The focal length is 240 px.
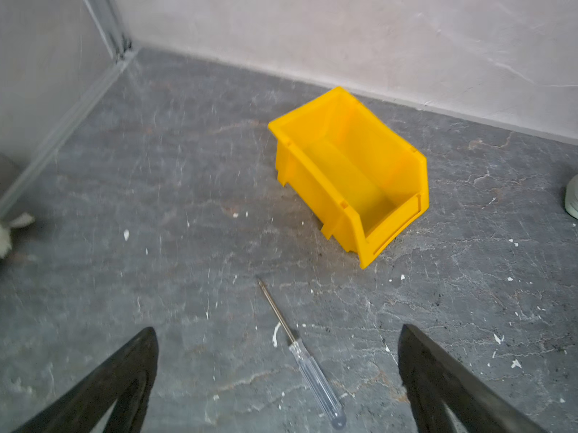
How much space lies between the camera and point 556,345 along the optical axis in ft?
0.935

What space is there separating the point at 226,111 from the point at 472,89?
1.391 ft

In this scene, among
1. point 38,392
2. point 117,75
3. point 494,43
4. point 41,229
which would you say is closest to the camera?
point 38,392

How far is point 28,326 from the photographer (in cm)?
23.7

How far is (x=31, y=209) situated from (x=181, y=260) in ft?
0.674

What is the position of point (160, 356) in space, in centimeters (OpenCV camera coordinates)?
(-12.8, 13.0, 24.0)

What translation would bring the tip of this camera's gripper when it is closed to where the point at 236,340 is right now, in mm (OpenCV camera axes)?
(-50, 72, 157)

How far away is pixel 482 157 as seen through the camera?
40.8 cm

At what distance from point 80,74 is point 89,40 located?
0.058m

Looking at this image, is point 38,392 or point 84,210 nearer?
point 38,392

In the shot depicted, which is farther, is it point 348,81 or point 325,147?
point 348,81

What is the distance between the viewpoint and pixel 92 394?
0.206 feet

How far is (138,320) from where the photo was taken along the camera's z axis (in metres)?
0.251

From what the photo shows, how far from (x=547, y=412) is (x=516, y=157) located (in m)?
0.340

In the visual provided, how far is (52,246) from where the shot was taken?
274mm

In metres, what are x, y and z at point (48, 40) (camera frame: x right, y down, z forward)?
(-0.365, -0.250, 0.344)

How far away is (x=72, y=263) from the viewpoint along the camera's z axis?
0.880ft

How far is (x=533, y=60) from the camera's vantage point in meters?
0.383

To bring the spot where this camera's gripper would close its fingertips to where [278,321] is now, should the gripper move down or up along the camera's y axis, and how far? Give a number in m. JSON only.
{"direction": "down", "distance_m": 0.058}

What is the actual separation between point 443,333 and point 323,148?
0.264m

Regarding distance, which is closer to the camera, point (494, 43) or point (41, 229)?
point (41, 229)

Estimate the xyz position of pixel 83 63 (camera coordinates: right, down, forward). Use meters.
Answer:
(-0.358, -0.250, 0.399)

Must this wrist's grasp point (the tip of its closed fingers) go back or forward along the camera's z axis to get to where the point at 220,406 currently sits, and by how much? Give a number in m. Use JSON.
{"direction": "forward", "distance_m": 0.133}

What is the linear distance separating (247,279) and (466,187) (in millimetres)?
347

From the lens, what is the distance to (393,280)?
0.299 meters

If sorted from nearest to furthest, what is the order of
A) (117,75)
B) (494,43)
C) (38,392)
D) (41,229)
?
(38,392) → (41,229) → (494,43) → (117,75)

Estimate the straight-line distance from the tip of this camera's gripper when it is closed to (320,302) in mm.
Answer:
192
